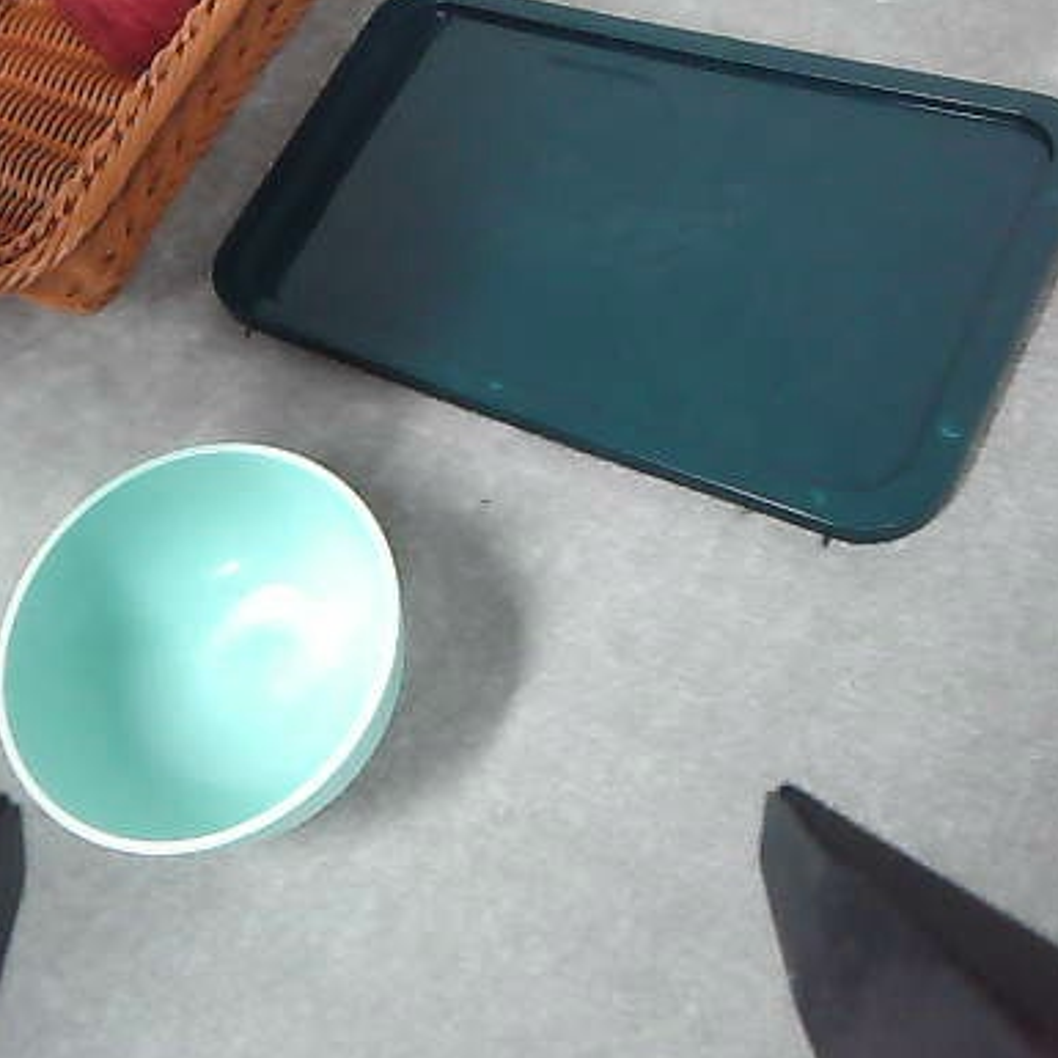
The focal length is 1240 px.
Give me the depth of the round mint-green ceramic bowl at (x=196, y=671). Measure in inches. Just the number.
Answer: 15.4
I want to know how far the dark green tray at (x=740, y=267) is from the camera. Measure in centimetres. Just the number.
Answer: 40.1
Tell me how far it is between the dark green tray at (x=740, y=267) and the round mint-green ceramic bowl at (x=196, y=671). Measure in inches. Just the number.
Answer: 8.6
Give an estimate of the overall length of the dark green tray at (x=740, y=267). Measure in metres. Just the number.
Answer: 0.268
